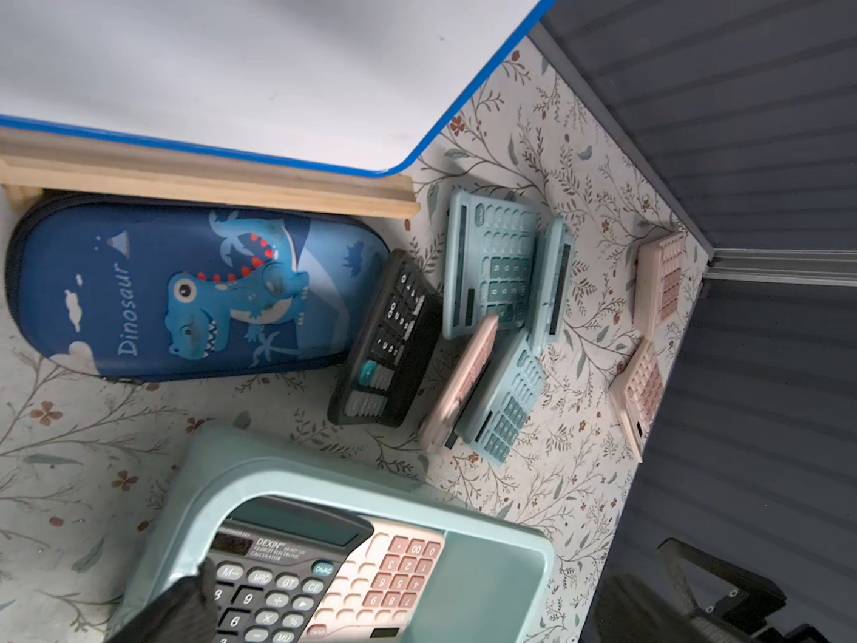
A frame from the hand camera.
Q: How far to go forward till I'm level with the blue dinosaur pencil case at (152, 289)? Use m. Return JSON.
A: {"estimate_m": 0.166}
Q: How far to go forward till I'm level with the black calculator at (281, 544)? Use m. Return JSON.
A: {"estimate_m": 0.131}
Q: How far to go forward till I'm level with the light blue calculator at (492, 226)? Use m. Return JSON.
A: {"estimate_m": 0.335}
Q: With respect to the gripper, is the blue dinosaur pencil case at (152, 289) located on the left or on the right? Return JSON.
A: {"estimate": "left"}
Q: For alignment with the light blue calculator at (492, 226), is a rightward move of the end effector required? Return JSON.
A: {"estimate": true}
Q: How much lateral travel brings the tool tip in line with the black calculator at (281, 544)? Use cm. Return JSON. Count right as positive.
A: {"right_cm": -7.9}
